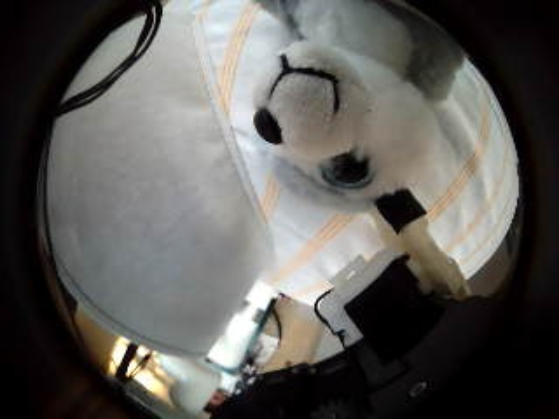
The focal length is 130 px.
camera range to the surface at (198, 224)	8.0 cm.
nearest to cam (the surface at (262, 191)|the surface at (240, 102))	The surface at (240, 102).
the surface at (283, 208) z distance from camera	12.6 cm.
